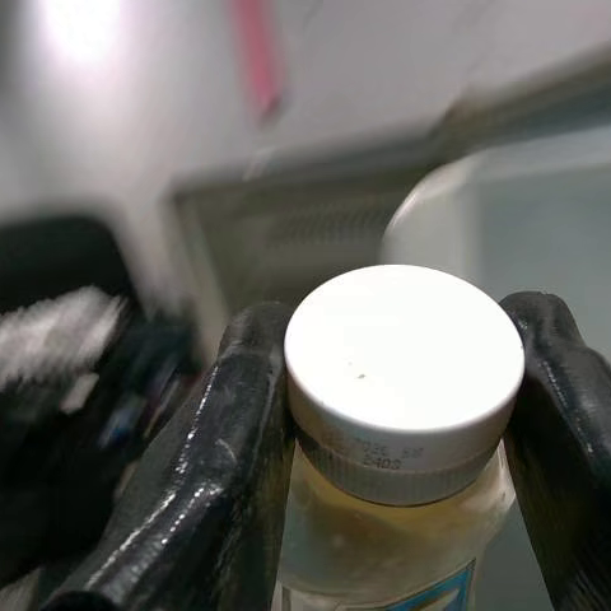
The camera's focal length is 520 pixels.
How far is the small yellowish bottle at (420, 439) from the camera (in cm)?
7.5
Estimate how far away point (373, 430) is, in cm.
6.6
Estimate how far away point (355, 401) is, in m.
0.068
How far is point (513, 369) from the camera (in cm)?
7.2
